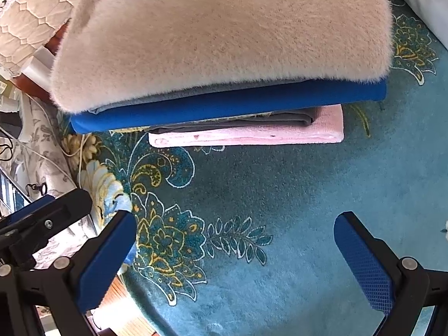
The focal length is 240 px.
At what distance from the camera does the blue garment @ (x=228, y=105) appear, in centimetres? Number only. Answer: 22.6
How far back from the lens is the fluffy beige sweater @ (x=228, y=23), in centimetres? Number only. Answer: 14.3
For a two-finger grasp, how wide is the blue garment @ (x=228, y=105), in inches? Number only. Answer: 1.0
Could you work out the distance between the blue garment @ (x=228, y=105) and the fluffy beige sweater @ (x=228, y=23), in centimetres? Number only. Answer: 9.4
